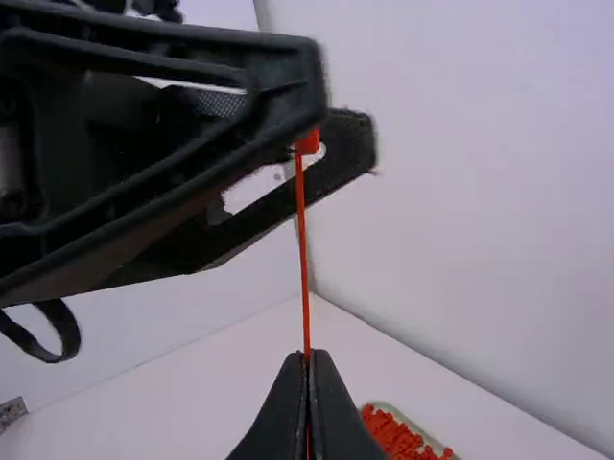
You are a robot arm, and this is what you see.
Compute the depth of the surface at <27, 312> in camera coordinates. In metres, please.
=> Approx. 0.661 m.
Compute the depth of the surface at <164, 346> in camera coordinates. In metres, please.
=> Approx. 0.796 m.
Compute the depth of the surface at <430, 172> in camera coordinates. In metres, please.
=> Approx. 0.574 m.
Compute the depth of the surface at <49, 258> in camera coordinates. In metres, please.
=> Approx. 0.069 m.
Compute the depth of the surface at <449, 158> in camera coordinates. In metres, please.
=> Approx. 0.537 m.
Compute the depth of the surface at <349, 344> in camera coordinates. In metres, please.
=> Approx. 0.727 m.
